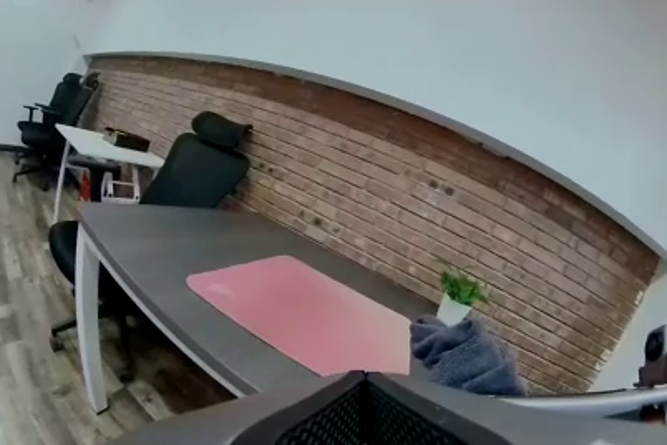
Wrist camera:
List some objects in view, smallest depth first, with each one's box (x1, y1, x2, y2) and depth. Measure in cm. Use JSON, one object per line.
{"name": "blue-gray towel", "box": [410, 315, 526, 395], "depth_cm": 12.2}
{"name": "pink desk mat", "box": [186, 256, 410, 375], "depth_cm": 49.3}
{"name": "green potted plant", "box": [436, 271, 488, 325], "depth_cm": 81.5}
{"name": "black office chair", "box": [48, 111, 251, 382], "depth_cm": 105.7}

